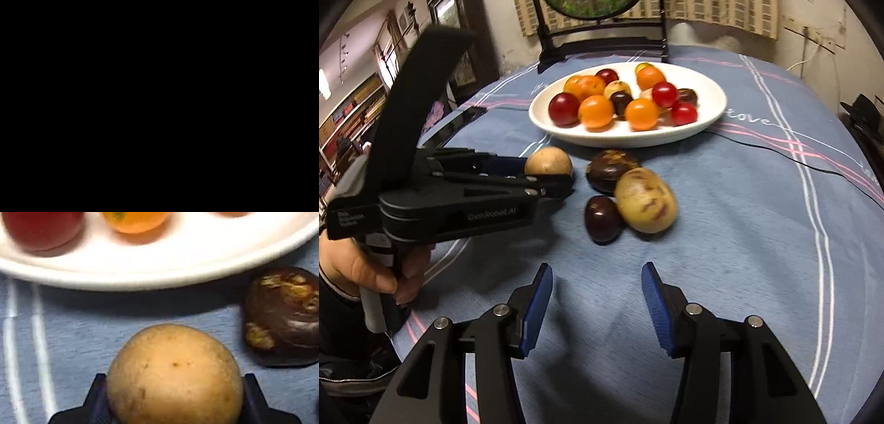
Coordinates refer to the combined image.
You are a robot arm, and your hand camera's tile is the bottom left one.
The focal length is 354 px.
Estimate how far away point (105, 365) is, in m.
0.136
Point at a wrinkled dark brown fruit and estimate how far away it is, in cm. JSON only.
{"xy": [293, 316], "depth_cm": 12.7}
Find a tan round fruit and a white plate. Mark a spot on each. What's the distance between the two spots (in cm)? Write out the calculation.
Tan round fruit: at (174, 387), depth ≈ 10.0 cm
White plate: at (312, 226), depth ≈ 14.1 cm
Offset across the image ≈ 8.1 cm
Depth offset = 14.1 - 10.0 = 4.1 cm
Total distance = √(offset across the image² + depth offset²) = √(8.1² + 4.1²) = 9.1 cm
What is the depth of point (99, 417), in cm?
10.1
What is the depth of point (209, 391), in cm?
10.1
